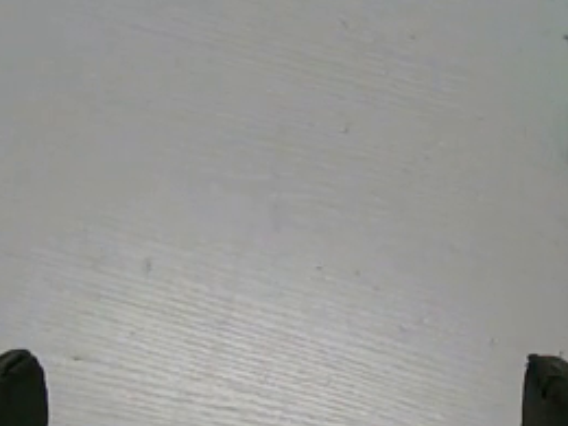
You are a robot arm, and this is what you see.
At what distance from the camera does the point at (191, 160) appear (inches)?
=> 16.3 in
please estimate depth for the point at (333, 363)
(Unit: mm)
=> 389 mm
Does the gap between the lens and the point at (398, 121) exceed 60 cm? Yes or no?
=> no
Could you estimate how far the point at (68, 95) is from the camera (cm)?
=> 41.5 cm
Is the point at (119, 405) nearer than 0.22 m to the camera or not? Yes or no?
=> no
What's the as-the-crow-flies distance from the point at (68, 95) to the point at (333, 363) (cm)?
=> 17.8 cm
